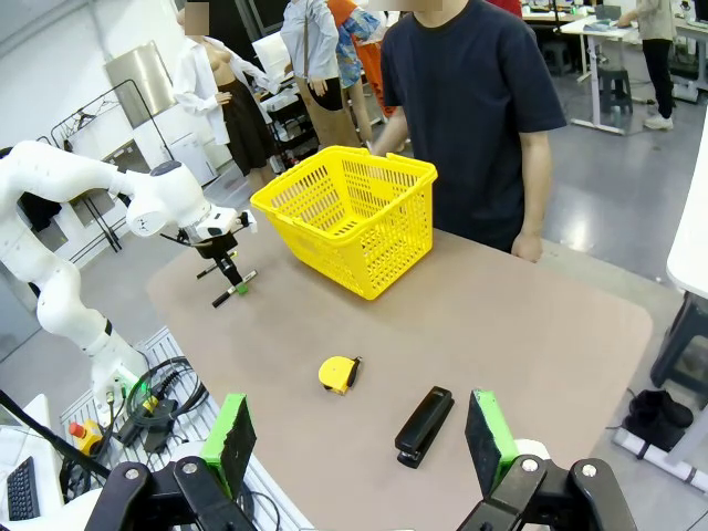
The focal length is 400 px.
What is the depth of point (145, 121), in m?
3.785
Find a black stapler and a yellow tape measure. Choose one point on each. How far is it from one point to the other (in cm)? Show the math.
Black stapler: at (426, 426), depth ≈ 51.1 cm
Yellow tape measure: at (337, 374), depth ≈ 64.4 cm
Offset across the image ≈ 13.1 cm
Depth offset = 64.4 − 51.1 = 13.3 cm
Total distance = √(offset across the image² + depth offset²) = √(13.1² + 13.3²) = 18.7 cm
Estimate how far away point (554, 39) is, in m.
3.751
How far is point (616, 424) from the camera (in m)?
1.230
